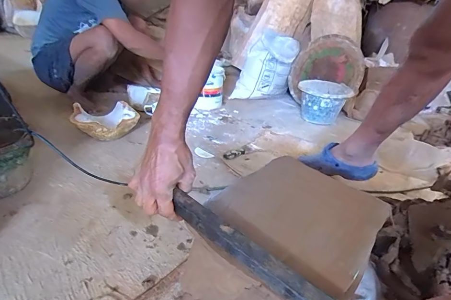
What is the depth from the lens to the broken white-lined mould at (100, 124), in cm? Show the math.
Edges: (69, 119), (140, 116)
Actual span parallel to the image plane: about 29.0 cm
Span in the image = sqrt((140 - 69)^2 + (119 - 116)^2) = 71 px
Focal length: about 290 px
Distance = focal length * actual span / span in the image = 290 * 29.0 / 71 = 118.5 cm
